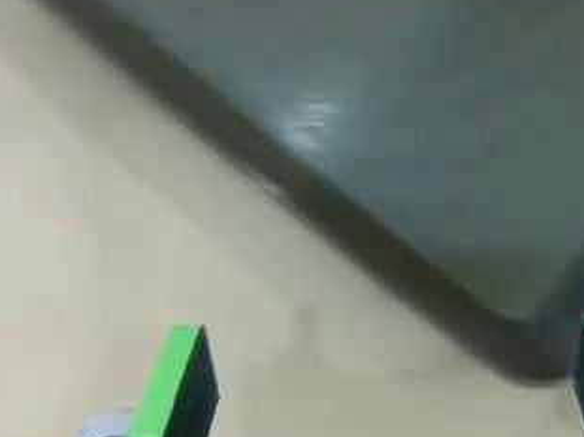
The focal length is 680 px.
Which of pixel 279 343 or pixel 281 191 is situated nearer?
pixel 281 191

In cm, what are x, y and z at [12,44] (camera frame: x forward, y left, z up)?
(28.7, 12.9, 7.5)

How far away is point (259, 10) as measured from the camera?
0.272m

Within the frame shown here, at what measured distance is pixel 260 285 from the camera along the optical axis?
0.898 feet

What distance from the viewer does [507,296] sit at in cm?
26.2

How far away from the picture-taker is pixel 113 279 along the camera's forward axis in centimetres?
28.0

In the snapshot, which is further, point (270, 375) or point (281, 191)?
point (270, 375)

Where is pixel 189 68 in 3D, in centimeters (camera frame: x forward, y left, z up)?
(27.4, 4.3, 6.0)

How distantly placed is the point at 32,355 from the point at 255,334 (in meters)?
0.100

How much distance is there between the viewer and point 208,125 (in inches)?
9.91

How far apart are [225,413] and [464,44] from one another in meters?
0.180

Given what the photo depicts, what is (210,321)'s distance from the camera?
0.903ft

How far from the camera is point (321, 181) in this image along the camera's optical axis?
0.877 feet

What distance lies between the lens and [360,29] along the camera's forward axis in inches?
10.57

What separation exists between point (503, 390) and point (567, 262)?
0.191 ft

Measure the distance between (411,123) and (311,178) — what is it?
4.5cm

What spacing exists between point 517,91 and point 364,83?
62mm

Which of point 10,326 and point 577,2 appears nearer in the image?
point 577,2

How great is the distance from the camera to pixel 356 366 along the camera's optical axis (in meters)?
0.269

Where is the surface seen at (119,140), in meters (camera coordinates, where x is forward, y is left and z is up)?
(0.281, 0.073, 0.031)

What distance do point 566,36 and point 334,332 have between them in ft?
0.508
